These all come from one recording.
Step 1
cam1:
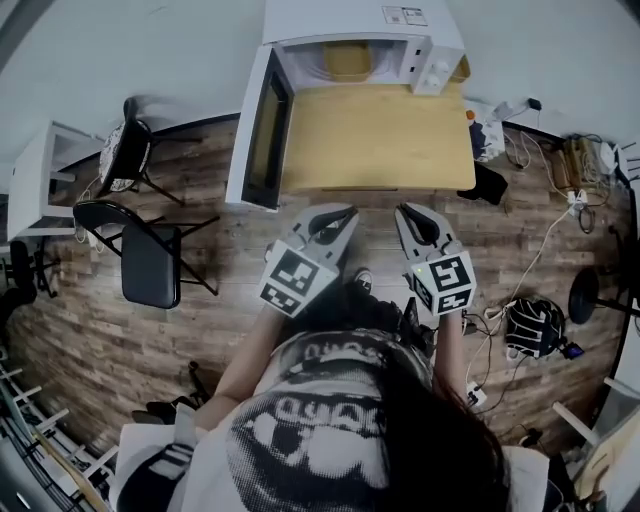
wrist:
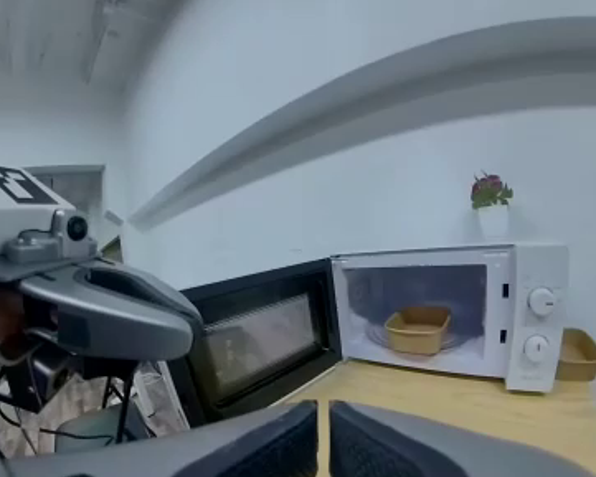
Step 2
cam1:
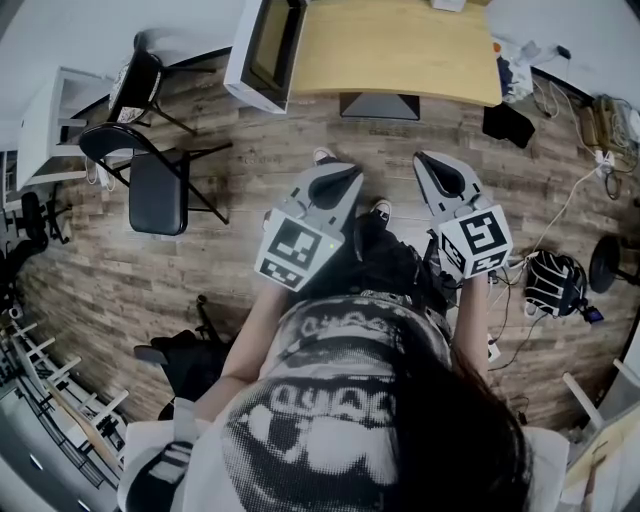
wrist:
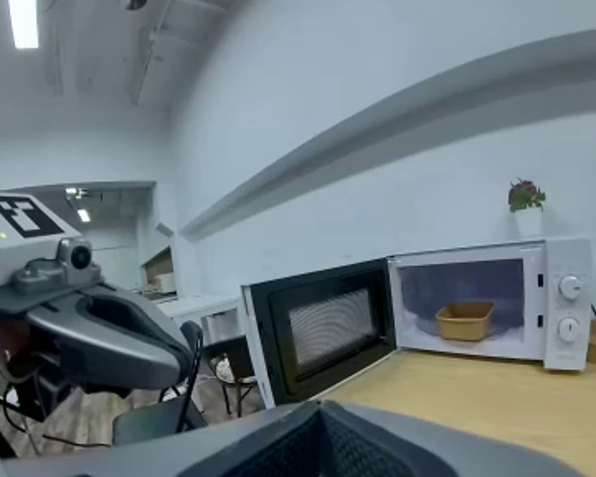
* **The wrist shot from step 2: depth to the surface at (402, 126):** 35 in.
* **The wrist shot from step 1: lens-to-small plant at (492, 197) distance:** 19 in.
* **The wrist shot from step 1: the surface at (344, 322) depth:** 21 in.
